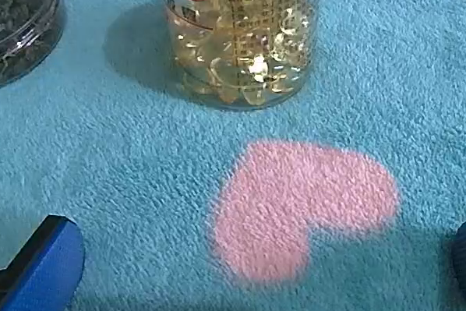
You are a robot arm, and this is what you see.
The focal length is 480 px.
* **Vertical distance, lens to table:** 10.9 cm.
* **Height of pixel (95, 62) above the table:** 0.0 cm.
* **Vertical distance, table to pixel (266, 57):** 1.7 cm.
